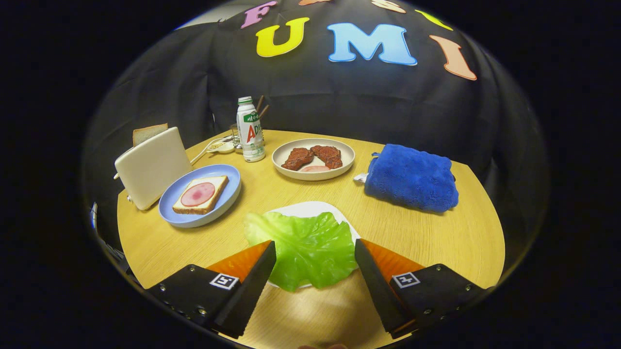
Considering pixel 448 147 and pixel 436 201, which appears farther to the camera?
pixel 448 147

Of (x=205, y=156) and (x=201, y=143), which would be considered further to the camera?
(x=201, y=143)

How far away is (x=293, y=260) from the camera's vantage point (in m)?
0.149

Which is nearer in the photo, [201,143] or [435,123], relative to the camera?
[435,123]

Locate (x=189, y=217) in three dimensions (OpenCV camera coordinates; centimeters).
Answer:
(-23.5, 7.9, 21.9)

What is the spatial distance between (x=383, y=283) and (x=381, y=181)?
21.6 cm

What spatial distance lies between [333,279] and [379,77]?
667 mm

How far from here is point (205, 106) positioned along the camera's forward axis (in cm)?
82.8

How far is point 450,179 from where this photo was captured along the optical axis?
22.4 cm

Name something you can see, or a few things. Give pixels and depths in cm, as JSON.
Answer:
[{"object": "white tray", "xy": [310, 210], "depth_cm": 25.0}, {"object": "blue plate", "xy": [228, 201], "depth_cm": 24.0}]

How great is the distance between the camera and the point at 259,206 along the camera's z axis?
0.892ft

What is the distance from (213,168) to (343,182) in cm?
31.7

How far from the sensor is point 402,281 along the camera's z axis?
2.41 inches

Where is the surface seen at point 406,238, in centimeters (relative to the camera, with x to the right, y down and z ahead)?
(13.9, 10.2, 20.0)

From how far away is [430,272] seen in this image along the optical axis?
0.062 m

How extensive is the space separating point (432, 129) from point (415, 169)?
15.21 inches

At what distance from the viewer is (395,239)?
0.664ft

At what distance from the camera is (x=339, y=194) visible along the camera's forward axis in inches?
11.85
